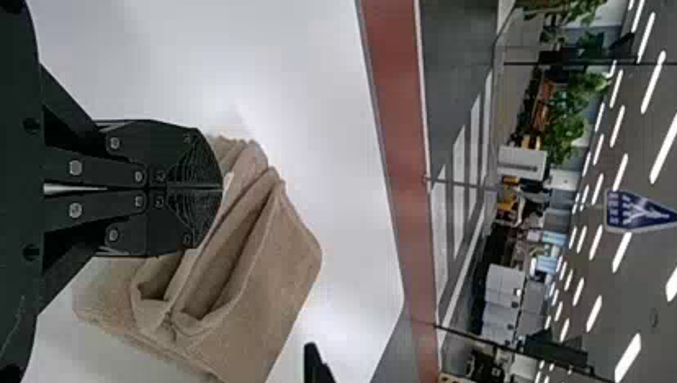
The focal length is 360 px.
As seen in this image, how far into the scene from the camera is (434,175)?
4008mm

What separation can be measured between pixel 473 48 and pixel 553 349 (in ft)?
13.102

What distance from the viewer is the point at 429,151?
3689 millimetres

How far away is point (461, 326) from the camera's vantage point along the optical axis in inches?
305.39

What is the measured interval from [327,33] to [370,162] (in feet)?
0.768

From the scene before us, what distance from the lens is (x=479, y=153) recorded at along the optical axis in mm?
6274

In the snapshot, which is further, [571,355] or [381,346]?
[571,355]

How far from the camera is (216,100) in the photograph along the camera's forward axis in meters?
0.320

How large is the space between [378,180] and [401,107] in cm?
231.7

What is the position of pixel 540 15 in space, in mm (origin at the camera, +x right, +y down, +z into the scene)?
(4493, -3915, 7742)

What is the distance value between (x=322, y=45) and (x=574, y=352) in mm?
5275

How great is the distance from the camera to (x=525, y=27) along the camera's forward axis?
783.3 cm

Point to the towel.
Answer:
[264,280]

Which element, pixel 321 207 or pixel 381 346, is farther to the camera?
pixel 381 346

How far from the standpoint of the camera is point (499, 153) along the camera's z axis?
24.657ft

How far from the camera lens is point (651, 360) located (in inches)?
180.76

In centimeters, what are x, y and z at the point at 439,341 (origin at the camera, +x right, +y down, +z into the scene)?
(168.7, 251.0, 592.4)
